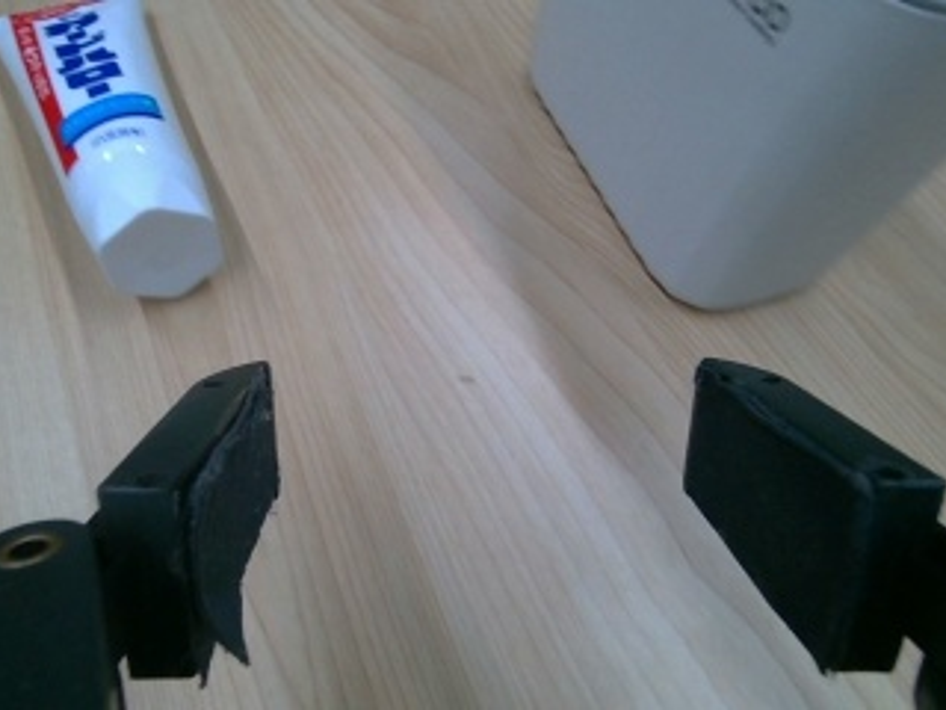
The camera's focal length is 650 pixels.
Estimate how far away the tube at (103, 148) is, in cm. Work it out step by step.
Physical size ~ 4.2 cm
Endpoints: (57, 171), (177, 112)
Size in the image = sqrt((177 - 57)**2 + (171 - 112)**2) = 134 px
Distance from the camera = focal length * physical size / size in the image = 650 * 4.2 / 134 = 20.4 cm
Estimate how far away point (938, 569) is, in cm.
6.6
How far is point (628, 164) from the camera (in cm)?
21.0
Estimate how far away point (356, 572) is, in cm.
17.1
